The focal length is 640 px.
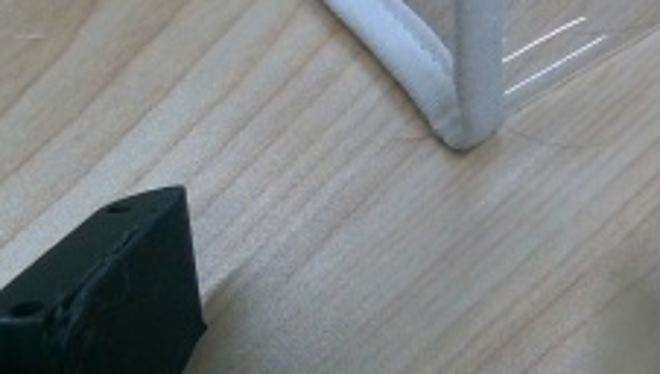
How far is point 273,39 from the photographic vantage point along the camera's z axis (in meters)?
0.132

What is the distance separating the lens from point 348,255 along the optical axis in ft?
0.354

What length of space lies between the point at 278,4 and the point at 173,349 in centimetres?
7.9

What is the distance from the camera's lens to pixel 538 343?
3.82 inches

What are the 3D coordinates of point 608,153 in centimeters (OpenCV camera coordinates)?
(5.1, -0.6, 11.3)

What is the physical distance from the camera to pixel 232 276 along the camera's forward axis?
4.25 inches

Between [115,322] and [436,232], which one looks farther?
[436,232]

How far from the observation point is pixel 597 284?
10.1cm

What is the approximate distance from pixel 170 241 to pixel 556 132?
0.236 ft

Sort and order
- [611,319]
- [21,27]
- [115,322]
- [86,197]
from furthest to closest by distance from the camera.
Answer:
1. [21,27]
2. [86,197]
3. [611,319]
4. [115,322]

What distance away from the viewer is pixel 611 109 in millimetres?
118

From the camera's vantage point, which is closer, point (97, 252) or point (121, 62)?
point (97, 252)

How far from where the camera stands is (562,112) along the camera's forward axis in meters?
0.118

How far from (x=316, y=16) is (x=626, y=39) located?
63 millimetres

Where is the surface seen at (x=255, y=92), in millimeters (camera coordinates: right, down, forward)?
(-14, -18, 126)

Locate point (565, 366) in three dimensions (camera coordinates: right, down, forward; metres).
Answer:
(0.037, 0.028, 0.095)

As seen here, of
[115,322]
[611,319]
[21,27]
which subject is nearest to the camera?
[115,322]

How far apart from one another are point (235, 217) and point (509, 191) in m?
0.049

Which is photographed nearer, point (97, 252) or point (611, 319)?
point (97, 252)

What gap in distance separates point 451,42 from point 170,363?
0.269ft

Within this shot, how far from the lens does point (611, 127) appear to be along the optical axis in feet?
0.380

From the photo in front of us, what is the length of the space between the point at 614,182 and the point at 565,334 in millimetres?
31

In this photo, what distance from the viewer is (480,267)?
10.4 centimetres
